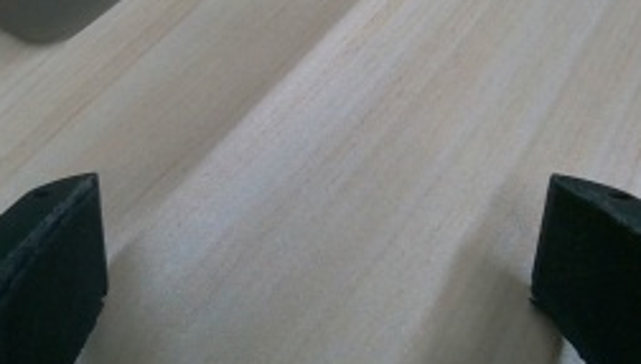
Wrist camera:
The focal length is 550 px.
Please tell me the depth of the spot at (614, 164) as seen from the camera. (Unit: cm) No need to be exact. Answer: 12 cm
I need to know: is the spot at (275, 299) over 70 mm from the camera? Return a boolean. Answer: true
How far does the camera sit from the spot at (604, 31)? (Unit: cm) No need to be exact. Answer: 14 cm
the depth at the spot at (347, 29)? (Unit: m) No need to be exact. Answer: 0.13 m
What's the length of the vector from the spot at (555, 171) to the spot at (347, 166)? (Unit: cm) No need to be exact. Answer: 4 cm
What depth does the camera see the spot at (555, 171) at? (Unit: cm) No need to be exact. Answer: 12 cm
